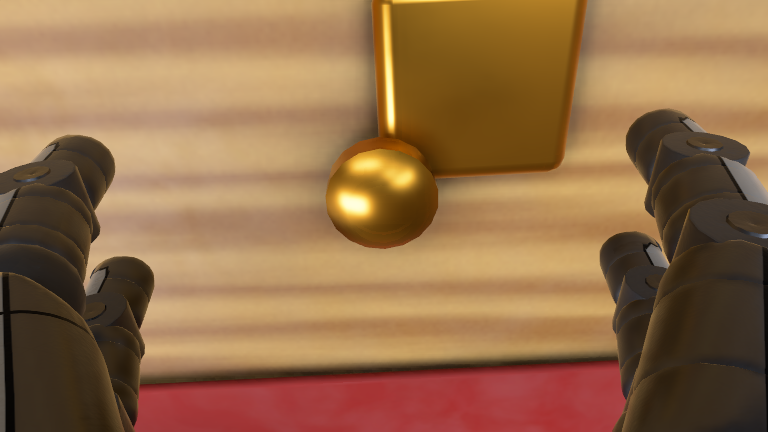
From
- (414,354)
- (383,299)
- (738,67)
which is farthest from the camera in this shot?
(414,354)

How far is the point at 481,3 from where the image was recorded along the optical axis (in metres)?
0.196

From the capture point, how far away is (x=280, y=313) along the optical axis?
29.6 centimetres

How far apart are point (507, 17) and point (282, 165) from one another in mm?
126

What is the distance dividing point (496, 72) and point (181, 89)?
143 mm

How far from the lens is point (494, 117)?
22.0 cm

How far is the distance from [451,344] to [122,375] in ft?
0.773

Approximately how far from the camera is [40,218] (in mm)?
86

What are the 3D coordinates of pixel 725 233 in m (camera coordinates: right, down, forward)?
(0.051, 0.003, 0.073)

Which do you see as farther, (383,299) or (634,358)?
(383,299)

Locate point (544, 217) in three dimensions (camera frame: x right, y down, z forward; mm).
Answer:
(88, 1, 268)

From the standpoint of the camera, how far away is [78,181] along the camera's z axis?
10.4 centimetres

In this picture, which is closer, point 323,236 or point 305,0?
point 305,0

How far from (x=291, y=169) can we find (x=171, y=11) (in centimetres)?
8.7

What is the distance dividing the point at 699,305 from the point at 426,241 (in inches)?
8.41

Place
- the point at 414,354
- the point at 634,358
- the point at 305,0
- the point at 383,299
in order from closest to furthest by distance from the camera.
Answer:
1. the point at 634,358
2. the point at 305,0
3. the point at 383,299
4. the point at 414,354

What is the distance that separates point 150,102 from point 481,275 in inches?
7.77

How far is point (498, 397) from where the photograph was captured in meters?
0.323

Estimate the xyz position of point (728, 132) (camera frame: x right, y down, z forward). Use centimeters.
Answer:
(17.4, -4.2, 24.7)

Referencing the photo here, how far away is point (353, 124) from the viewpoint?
0.782 ft

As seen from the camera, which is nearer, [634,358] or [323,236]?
[634,358]

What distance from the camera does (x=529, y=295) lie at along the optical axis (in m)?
0.296

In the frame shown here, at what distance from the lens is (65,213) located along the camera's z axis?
9.2cm
